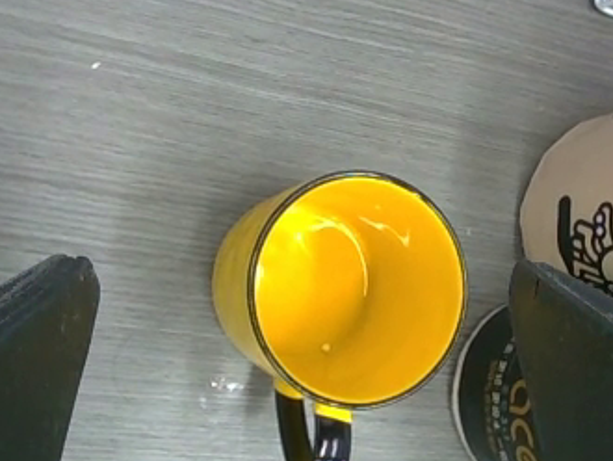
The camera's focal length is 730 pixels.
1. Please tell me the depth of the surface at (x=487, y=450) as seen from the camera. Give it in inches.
13.6 in from the camera.
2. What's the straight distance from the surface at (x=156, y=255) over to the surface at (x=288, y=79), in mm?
105 mm
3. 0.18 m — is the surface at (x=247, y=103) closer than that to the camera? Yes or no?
no
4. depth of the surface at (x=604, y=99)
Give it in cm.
41.2 cm or so.
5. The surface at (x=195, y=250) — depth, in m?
0.334 m.
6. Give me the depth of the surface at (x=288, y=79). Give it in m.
Roughly 0.351 m from the viewpoint.
